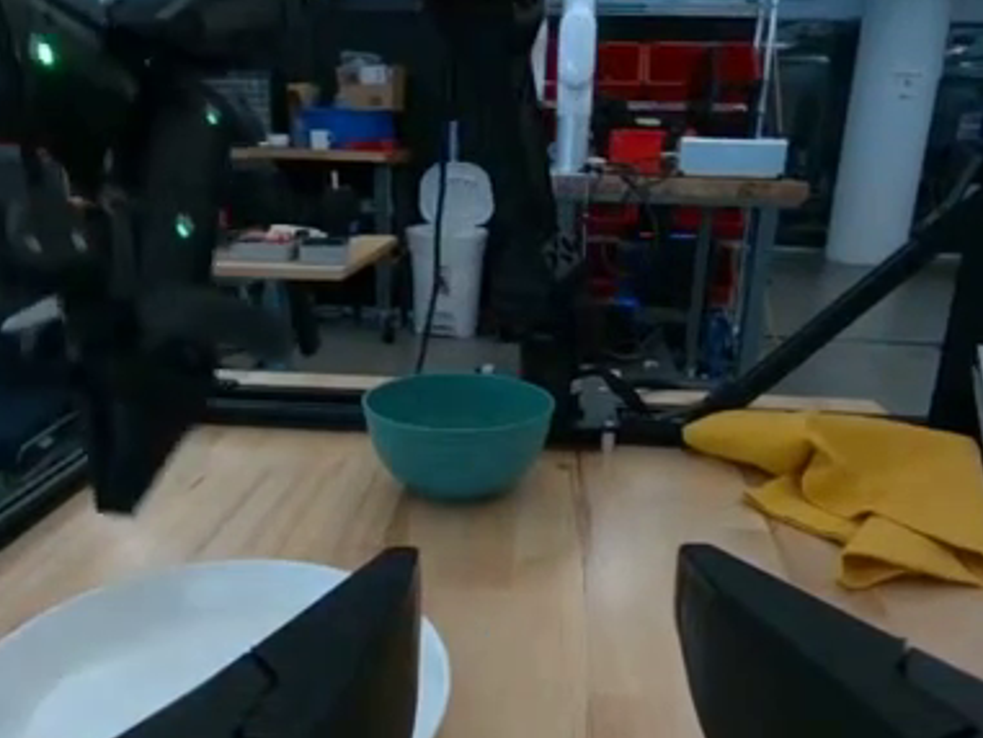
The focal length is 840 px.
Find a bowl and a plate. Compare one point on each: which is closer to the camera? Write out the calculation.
Bowl: at (465, 445), depth ≈ 61.6 cm
Plate: at (140, 638), depth ≈ 46.2 cm
Compare the depths: 46.2 < 61.6
Closer to the camera: plate
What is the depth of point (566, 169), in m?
2.194
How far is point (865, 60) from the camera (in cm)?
456.5
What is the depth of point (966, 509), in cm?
62.7
